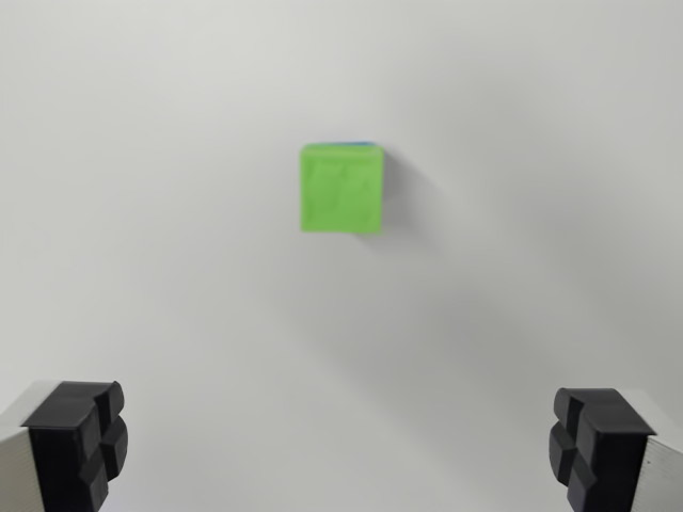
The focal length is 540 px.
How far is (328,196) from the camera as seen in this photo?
359 mm

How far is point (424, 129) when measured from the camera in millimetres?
448

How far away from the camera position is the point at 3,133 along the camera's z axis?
446mm

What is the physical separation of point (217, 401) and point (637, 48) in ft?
1.55

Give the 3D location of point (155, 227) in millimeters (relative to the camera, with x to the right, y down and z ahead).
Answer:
(-169, -26, 469)

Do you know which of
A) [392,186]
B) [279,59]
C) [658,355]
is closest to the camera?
[279,59]

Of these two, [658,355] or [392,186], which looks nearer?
[392,186]

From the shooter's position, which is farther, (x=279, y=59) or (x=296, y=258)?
(x=296, y=258)

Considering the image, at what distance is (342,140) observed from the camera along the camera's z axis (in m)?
0.45

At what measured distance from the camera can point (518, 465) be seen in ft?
1.76

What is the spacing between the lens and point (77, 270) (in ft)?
1.57

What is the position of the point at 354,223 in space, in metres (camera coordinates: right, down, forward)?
(0.003, -0.023, 0.363)

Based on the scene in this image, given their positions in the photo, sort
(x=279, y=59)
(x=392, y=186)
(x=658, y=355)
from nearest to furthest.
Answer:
1. (x=279, y=59)
2. (x=392, y=186)
3. (x=658, y=355)

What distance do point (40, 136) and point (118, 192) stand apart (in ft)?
0.25

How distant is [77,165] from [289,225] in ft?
0.60

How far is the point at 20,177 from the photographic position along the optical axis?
0.46 meters

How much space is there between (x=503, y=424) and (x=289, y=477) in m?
0.22

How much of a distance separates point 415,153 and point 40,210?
32.3cm

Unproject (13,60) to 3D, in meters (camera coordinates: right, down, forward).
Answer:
(-0.267, -0.157, 0.430)

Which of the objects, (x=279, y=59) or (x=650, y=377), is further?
(x=650, y=377)

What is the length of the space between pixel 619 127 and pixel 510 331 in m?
0.20

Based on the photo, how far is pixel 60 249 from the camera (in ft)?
1.55

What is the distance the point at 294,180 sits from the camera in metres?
0.46
